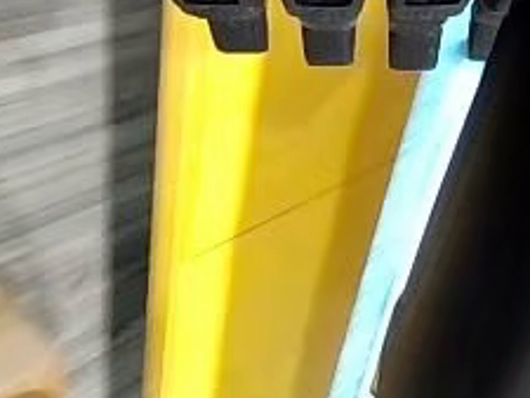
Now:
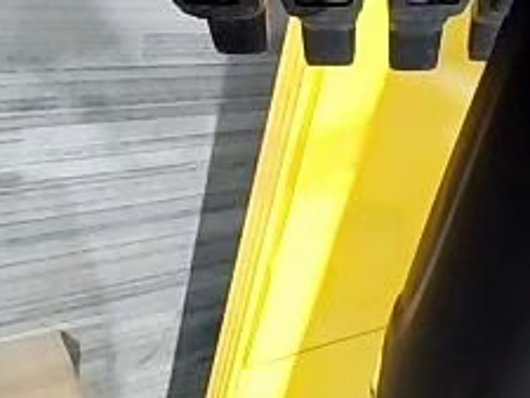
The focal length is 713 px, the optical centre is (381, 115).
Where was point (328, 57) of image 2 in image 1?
on the gripper
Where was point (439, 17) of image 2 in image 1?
on the gripper
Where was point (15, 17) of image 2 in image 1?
out of view
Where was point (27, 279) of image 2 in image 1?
out of view
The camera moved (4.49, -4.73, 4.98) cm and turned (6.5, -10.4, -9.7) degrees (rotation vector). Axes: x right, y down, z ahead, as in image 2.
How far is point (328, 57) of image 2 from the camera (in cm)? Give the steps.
In image 1: it moves with the camera, so can't triangulate
Depth by eye ~ 16.6 cm
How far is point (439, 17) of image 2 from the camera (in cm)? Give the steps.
In image 1: it moves with the camera, so can't triangulate
Depth by eye ~ 14.3 cm
